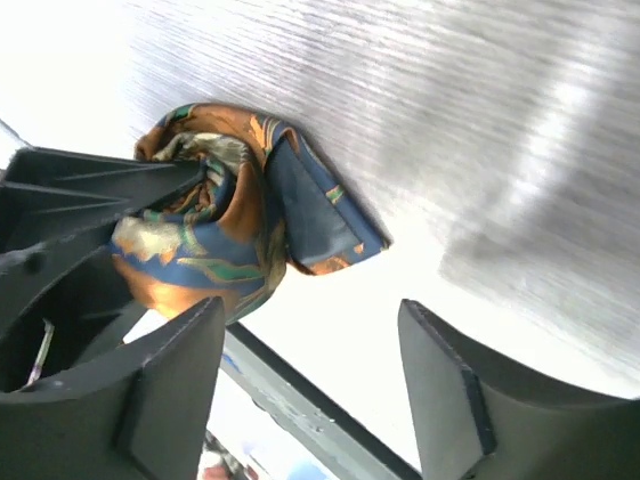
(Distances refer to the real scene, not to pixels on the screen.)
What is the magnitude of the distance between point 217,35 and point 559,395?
0.163 m

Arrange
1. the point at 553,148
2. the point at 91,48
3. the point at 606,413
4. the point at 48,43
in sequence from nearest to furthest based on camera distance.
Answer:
the point at 606,413, the point at 553,148, the point at 91,48, the point at 48,43

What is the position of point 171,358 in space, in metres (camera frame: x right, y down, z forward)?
(-0.032, 0.026, 0.096)

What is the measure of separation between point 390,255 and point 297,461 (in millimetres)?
392

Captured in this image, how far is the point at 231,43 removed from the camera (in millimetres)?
167

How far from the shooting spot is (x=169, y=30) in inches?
7.49

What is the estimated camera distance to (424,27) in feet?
0.370

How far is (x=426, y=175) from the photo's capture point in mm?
139

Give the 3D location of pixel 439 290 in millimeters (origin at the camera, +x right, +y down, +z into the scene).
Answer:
(44, 19, 164)

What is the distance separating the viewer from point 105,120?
30.2 cm

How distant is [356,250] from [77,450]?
0.420ft

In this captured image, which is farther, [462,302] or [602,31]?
[462,302]

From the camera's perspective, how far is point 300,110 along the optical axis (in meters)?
0.162

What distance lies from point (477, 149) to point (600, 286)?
4.9 cm

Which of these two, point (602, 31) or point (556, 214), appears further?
point (556, 214)

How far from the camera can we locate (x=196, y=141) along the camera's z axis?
0.187 metres

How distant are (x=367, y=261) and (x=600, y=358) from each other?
8.8 cm

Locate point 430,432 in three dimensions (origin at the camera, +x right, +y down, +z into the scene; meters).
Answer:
(0.027, 0.047, 0.108)

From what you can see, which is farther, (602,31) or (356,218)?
(356,218)

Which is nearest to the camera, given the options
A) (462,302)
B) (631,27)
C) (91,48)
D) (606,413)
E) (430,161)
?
(606,413)

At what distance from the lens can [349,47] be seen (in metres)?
0.132

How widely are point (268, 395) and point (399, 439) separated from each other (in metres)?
0.167

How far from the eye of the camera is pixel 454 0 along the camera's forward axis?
4.10 inches
